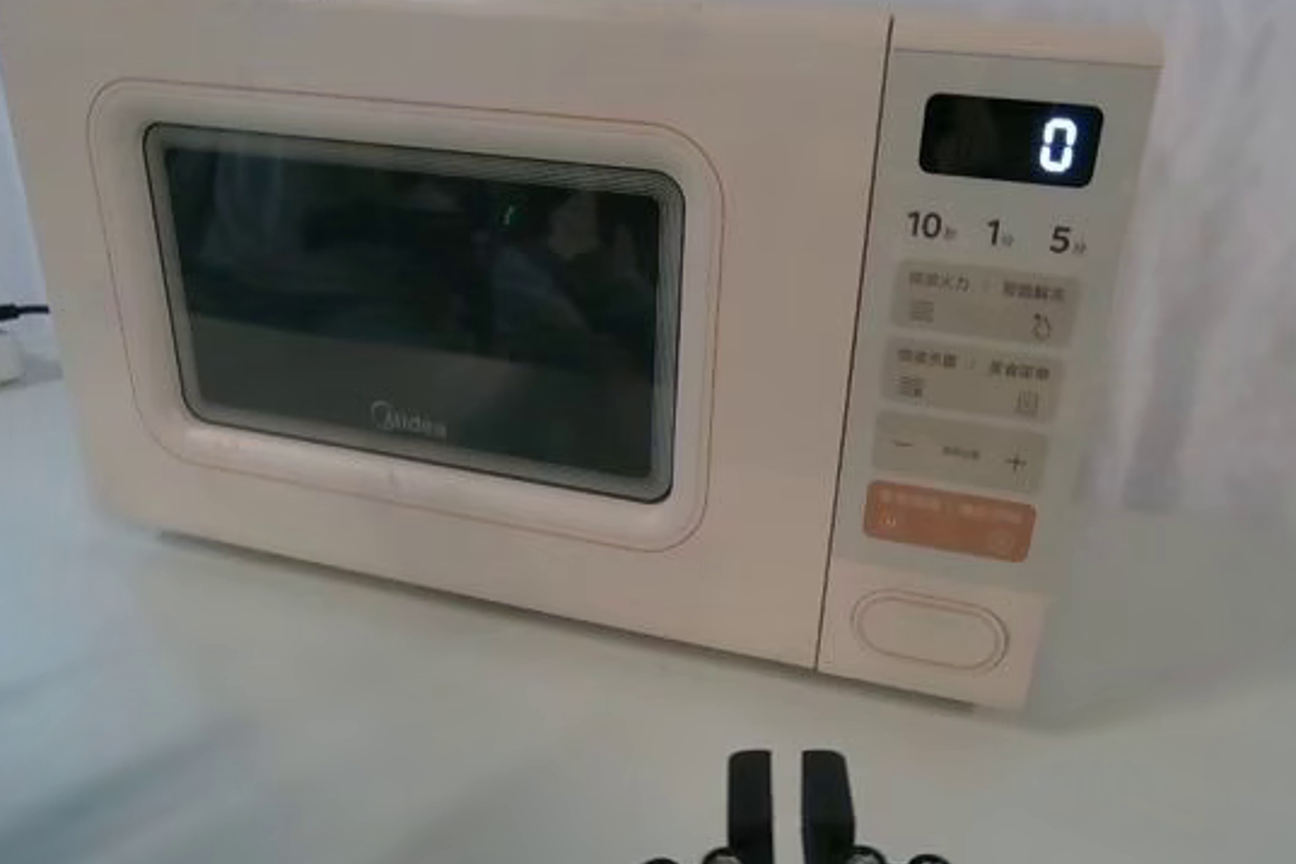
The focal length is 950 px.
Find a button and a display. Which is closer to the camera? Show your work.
Button: pixel (903, 626), depth ~ 36.0 cm
Display: pixel (1038, 143), depth ~ 28.9 cm
Comparison: 28.9 < 36.0
Answer: display
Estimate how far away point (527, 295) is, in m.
0.36
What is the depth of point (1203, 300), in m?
0.60
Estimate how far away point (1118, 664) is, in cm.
42.0
